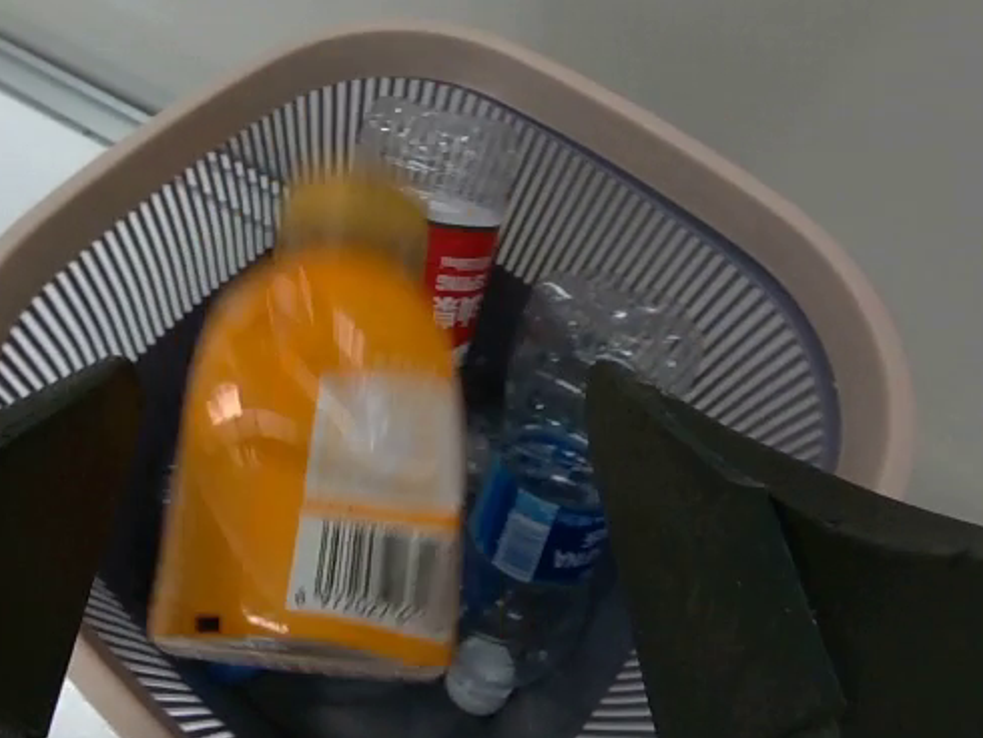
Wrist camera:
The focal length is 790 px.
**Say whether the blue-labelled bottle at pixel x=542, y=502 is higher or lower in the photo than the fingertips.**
In the photo, the blue-labelled bottle at pixel x=542, y=502 appears lower than the fingertips.

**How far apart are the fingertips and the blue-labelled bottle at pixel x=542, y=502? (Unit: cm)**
Roughly 18.9 centimeters.

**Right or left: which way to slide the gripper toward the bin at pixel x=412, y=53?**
Confirmed: right.

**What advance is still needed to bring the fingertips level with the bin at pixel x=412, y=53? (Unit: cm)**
18.2 centimeters more.

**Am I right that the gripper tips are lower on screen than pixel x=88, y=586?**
No.

